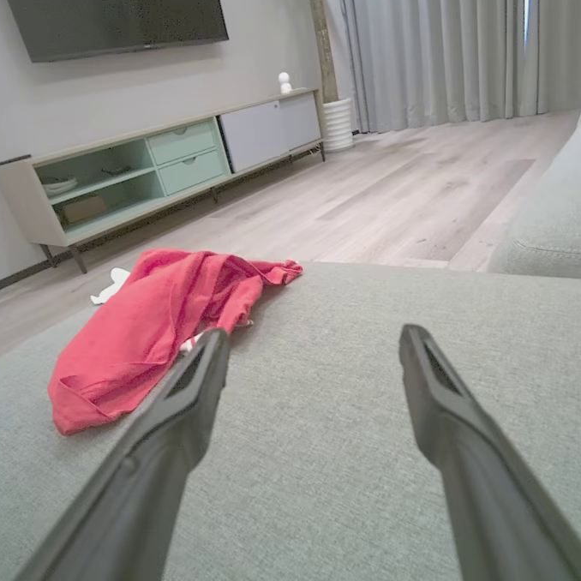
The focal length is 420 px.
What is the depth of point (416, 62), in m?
3.324
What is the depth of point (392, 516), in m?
0.197
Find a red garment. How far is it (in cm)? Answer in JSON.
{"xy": [188, 292], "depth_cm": 35.9}
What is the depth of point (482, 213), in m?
1.532
